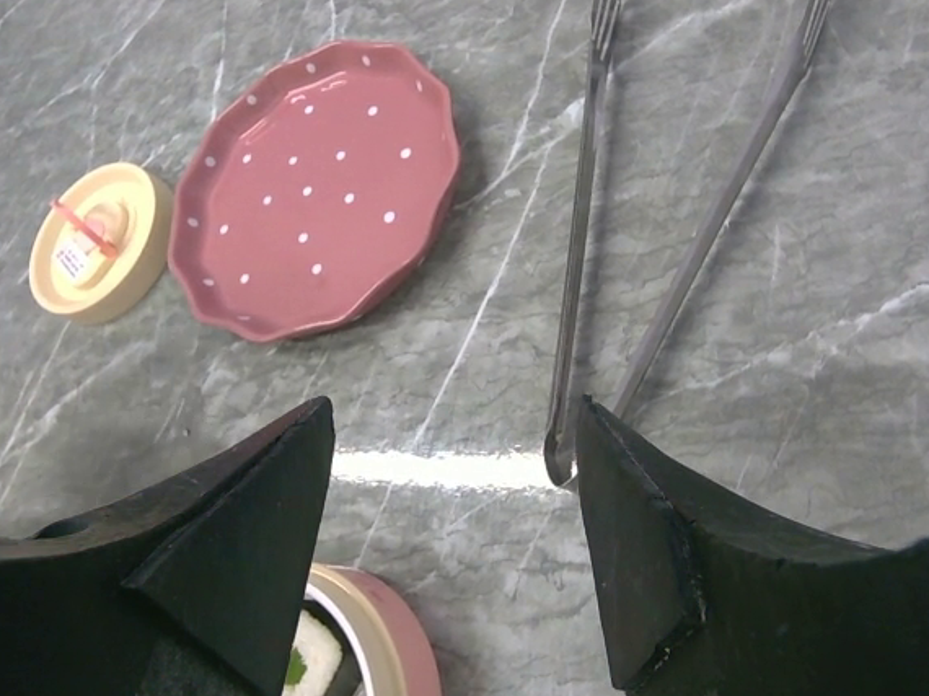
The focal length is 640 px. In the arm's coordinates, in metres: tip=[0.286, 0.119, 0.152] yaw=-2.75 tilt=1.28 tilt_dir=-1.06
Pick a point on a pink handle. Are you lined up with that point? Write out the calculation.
Pink handle: at (61, 207)
Where the gripper would land if it went straight down: (596, 494)
Gap right in the image ≈ -0.343 m
Gap up in the image ≈ 0.203 m
Image right, in the arm's axes = (cos(yaw), sin(yaw)) = (cos(-2.75), sin(-2.75)) = (-0.924, -0.382)
Image up, in the arm's axes = (-sin(yaw), cos(yaw)) = (0.382, -0.924)
Move = gap right × image right + gap up × image up = -0.343 × (-0.924, -0.382) + 0.203 × (0.382, -0.924) = (0.394, -0.057) m
Target = tip + move = (0.286, 0.119) + (0.394, -0.057) = (0.680, 0.062) m
Distance to move = √(0.394² + (-0.057)²) = 0.398 m
Lined up (within 0.02 m)? 0.398 ≥ 0.02, so no
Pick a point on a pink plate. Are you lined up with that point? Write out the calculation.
Pink plate: at (315, 193)
Where the gripper would land if it went straight down: (596, 494)
Gap right in the image ≈ -0.152 m
Gap up in the image ≈ 0.182 m
Image right, in the arm's axes = (cos(yaw), sin(yaw)) = (cos(-2.75), sin(-2.75)) = (-0.924, -0.382)
Image up, in the arm's axes = (-sin(yaw), cos(yaw)) = (0.382, -0.924)
Move = gap right × image right + gap up × image up = -0.152 × (-0.924, -0.382) + 0.182 × (0.382, -0.924) = (0.210, -0.110) m
Target = tip + move = (0.286, 0.119) + (0.210, -0.110) = (0.496, 0.009) m
Distance to move = √(0.210² + (-0.110)²) = 0.237 m
Lined up (within 0.02 m)? 0.237 ≥ 0.02, so no
